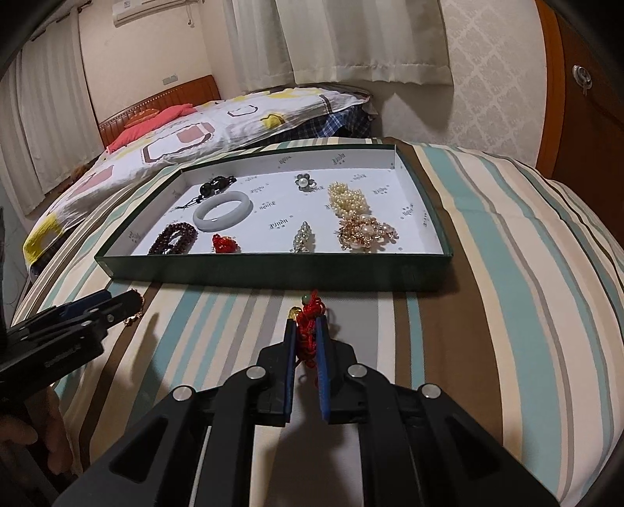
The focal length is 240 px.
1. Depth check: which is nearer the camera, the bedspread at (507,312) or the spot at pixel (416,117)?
the bedspread at (507,312)
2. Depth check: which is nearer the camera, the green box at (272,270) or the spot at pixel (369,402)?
the spot at pixel (369,402)
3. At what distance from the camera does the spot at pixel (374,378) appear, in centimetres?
7.2cm
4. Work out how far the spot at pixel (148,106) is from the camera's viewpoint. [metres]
1.675m
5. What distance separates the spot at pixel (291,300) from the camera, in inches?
6.3in
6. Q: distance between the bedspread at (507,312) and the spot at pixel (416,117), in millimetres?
892mm
